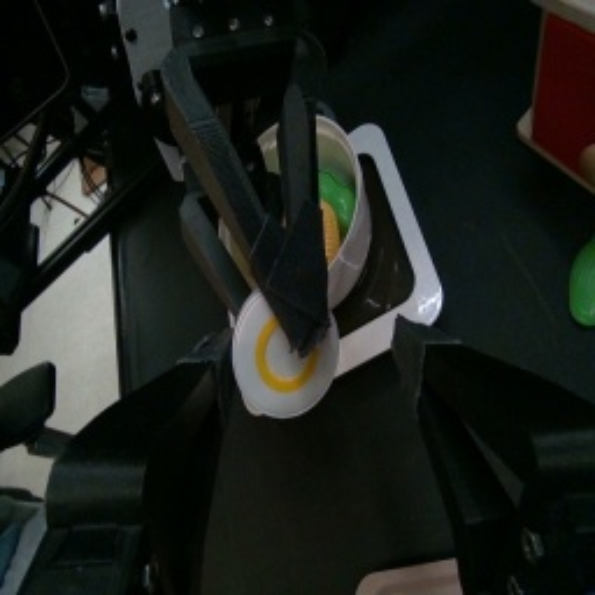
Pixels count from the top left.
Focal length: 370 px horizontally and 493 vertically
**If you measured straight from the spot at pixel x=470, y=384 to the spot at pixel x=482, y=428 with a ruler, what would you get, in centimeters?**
0.9 centimeters.

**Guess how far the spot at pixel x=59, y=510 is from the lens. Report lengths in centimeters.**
7.0 centimeters.

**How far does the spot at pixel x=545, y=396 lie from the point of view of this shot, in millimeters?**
83 millimeters.

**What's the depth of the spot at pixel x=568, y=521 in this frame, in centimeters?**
6.9 centimeters.

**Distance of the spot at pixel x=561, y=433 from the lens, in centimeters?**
7.3 centimeters.

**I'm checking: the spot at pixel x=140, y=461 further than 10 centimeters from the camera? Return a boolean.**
False

